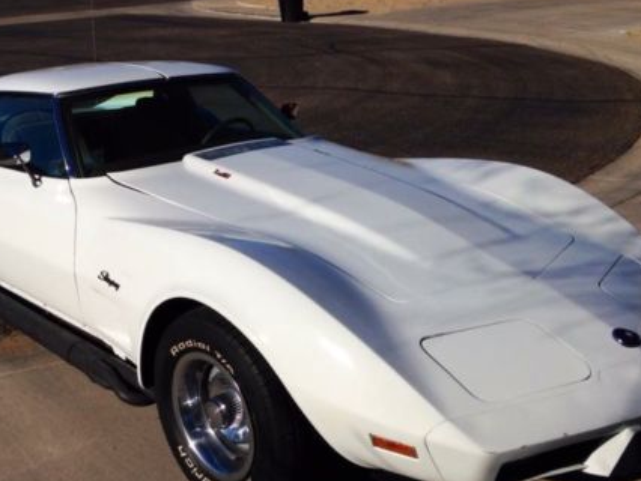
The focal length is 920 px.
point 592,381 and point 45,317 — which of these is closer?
point 592,381

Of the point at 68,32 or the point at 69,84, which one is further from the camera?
the point at 68,32

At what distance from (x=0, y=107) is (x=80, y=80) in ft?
1.90

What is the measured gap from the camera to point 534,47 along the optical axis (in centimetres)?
1840

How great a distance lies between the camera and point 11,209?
4309 mm

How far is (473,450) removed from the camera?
104 inches

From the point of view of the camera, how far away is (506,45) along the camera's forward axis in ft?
61.5

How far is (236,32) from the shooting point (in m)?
21.8

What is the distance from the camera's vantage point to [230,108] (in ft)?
15.4

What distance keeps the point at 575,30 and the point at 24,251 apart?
18.4 m

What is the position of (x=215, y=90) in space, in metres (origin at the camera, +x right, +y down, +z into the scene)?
(-0.55, -0.78, 4.77)

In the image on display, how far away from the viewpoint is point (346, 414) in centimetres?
278

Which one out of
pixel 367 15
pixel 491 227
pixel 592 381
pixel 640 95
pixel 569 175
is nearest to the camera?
pixel 592 381

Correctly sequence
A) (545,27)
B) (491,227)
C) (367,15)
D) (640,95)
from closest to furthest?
(491,227) < (640,95) < (545,27) < (367,15)

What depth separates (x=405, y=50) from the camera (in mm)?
17947

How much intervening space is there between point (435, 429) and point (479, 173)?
211cm

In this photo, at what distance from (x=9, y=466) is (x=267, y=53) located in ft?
48.3

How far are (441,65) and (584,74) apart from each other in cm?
245

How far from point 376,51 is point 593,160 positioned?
948 centimetres

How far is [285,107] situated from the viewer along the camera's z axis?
205 inches

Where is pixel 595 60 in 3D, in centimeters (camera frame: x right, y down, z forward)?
(473, -310, 1601)

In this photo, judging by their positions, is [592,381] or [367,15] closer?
[592,381]

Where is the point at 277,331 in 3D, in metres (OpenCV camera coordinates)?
(-0.14, 0.29, 2.94)
